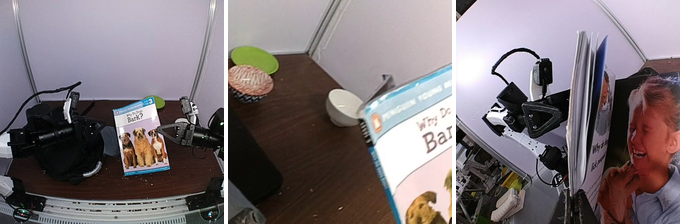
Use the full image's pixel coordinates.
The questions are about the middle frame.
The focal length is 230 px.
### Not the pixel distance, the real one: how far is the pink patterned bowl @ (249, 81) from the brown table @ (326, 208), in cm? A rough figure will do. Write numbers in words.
Thirty-six centimetres

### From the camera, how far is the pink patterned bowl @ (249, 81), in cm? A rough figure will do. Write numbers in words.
Fifty-six centimetres

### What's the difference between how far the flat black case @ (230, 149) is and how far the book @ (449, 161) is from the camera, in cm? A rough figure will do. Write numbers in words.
Twenty-one centimetres

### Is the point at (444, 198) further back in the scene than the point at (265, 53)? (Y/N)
N

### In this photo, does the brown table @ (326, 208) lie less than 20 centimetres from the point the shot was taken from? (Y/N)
N

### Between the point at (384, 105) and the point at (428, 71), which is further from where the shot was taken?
The point at (428, 71)

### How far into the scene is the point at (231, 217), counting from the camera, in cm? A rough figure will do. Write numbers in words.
Twenty-six centimetres

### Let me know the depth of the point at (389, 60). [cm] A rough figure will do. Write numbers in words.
Seventy-seven centimetres

